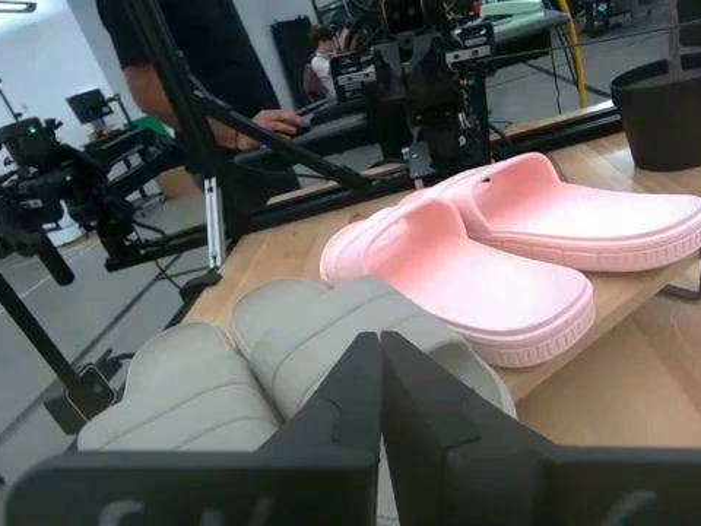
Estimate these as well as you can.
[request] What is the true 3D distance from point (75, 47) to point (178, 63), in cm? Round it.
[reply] 490
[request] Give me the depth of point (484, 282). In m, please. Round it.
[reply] 0.30
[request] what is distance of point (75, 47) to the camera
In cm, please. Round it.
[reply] 454
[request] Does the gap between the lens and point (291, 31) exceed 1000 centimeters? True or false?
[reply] false
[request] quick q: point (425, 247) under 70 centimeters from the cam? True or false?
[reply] true
